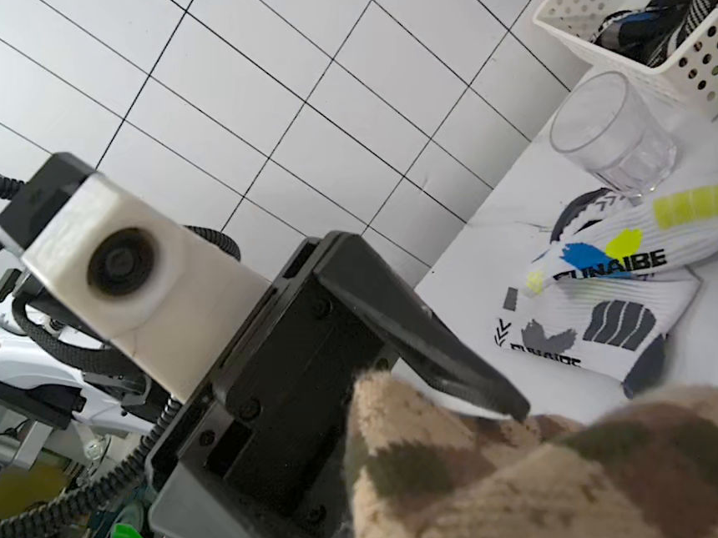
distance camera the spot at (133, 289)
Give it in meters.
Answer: 0.161 meters from the camera.
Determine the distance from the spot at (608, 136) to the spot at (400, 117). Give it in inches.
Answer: It comes to 12.7 inches.
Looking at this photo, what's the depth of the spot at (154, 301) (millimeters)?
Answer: It's 167 millimeters away.
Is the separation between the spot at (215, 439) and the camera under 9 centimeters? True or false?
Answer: False.
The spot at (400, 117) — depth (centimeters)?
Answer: Close to 74.8 centimeters.
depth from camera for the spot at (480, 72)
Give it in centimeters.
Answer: Around 73.8 centimeters.
